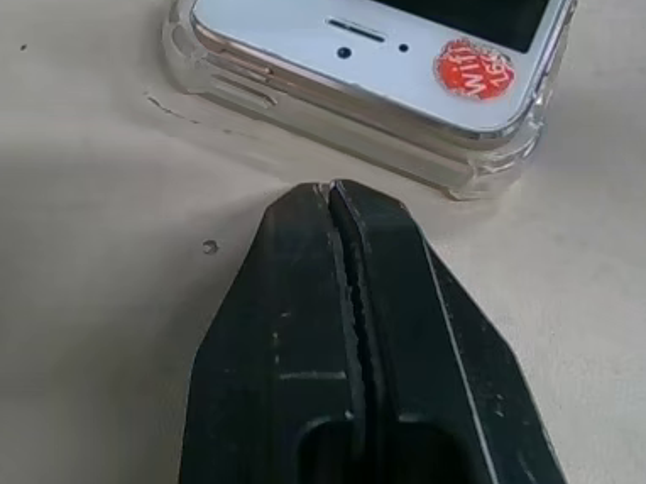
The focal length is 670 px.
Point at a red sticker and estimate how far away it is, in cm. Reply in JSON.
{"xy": [476, 71], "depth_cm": 10.1}
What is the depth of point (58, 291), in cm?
9.4
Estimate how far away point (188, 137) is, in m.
0.106
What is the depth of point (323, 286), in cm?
7.1
